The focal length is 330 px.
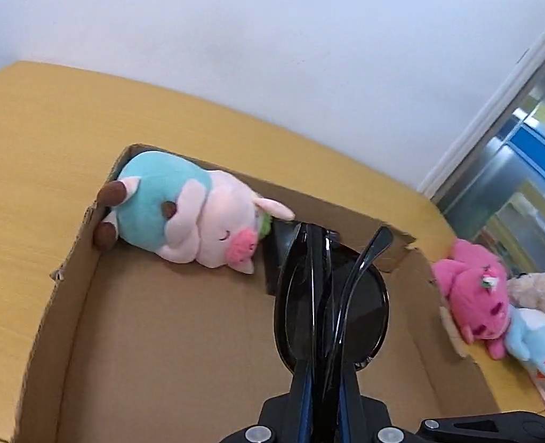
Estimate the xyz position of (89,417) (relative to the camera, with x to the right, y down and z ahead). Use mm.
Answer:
(-146, 135, 188)

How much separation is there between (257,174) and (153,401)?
1.415 feet

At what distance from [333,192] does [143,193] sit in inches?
18.28

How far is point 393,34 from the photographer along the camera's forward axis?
0.697 m

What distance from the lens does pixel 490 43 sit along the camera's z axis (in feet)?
2.270

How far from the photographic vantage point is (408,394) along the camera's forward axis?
330mm

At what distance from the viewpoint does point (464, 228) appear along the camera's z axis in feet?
3.117

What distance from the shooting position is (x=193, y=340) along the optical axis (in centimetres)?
28.3

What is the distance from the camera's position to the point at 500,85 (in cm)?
77.4

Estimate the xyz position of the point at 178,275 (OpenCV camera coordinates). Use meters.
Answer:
(-0.099, 0.053, 0.331)

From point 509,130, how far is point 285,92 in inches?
28.29

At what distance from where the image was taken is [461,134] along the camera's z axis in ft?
2.913

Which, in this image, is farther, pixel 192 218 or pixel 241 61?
pixel 241 61

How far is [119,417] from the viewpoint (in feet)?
0.652

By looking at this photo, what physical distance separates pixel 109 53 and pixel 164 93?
0.195 meters

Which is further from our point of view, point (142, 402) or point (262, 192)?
point (262, 192)

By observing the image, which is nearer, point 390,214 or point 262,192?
point 262,192

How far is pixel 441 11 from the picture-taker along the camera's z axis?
647 millimetres

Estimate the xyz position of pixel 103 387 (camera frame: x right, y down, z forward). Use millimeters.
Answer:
(-140, 121, 212)

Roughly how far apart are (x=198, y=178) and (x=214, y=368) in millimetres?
177

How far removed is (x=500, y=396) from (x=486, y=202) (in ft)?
2.230

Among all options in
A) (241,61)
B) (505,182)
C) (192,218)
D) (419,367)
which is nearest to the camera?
(192,218)

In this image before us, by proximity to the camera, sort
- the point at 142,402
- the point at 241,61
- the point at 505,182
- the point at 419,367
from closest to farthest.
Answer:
1. the point at 142,402
2. the point at 419,367
3. the point at 241,61
4. the point at 505,182
